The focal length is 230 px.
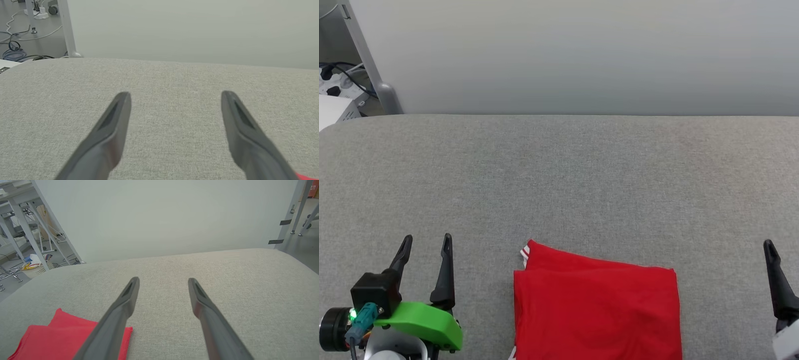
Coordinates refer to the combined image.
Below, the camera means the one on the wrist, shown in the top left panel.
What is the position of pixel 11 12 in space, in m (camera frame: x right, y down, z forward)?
(-1.232, -0.647, 1.891)

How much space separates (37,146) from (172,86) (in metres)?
0.208

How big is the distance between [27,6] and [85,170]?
1718mm

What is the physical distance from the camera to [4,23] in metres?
1.679

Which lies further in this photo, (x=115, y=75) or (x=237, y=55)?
(x=237, y=55)

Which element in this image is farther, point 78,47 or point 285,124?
point 78,47

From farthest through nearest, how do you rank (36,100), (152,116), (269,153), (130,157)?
1. (36,100)
2. (152,116)
3. (130,157)
4. (269,153)

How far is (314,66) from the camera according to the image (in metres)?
0.680

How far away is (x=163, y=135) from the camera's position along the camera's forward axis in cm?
28.7

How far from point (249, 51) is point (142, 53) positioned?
1.080ft

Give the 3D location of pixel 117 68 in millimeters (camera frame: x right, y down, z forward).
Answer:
(-79, -42, 439)

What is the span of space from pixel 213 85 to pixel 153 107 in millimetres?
117

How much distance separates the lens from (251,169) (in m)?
0.075

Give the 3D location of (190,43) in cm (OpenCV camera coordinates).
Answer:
(9.6, -14.3, 68.3)

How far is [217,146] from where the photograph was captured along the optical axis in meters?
0.273

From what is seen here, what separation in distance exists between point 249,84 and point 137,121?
0.210 meters

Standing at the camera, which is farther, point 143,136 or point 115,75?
point 115,75

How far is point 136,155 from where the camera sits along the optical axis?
0.264m

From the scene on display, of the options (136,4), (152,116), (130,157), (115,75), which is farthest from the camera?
(136,4)

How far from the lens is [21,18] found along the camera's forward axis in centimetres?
175.4

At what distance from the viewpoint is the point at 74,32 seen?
71.1 centimetres

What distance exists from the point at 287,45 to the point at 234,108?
0.670 meters

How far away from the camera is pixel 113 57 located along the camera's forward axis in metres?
0.744
